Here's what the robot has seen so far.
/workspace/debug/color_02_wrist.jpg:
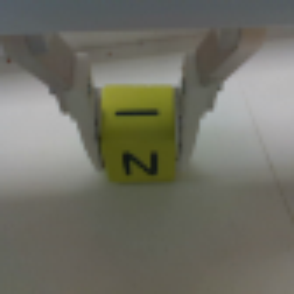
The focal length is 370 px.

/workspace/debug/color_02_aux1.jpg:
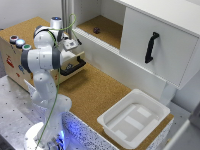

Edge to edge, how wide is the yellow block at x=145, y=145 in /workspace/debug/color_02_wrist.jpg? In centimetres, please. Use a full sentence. The span of the yellow block at x=145, y=145 in /workspace/debug/color_02_wrist.jpg from edge to edge is 3.3 centimetres.
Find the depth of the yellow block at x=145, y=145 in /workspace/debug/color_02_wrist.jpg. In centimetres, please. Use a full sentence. The yellow block at x=145, y=145 in /workspace/debug/color_02_wrist.jpg is at a depth of 17.0 centimetres.
